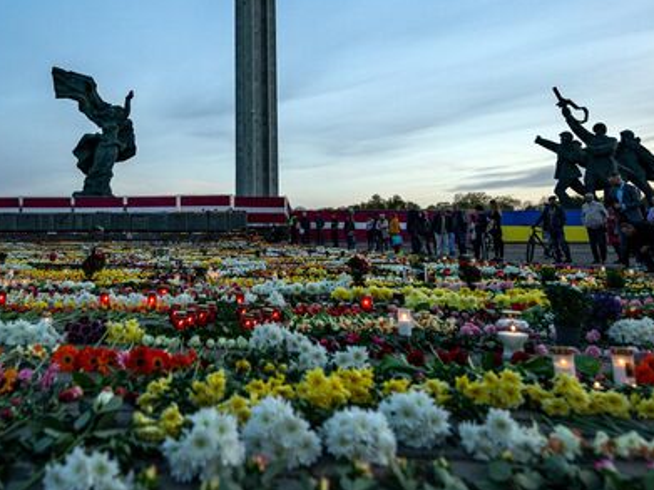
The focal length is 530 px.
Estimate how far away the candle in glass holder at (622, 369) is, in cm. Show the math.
Edge pixels: (621, 347), (621, 385)
Actual size ≈ 23.8 cm
Apparent size = 385 − 347 = 38 px
Depth = focal length × actual size / apparent size = 530 × 23.8 / 38 = 331.9 cm
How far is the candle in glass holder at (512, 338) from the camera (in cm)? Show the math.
Edge pixels: (510, 318), (510, 359)
Actual size ≈ 30.9 cm
Apparent size = 359 − 318 = 41 px
Depth = focal length × actual size / apparent size = 530 × 30.9 / 41 = 399.4 cm
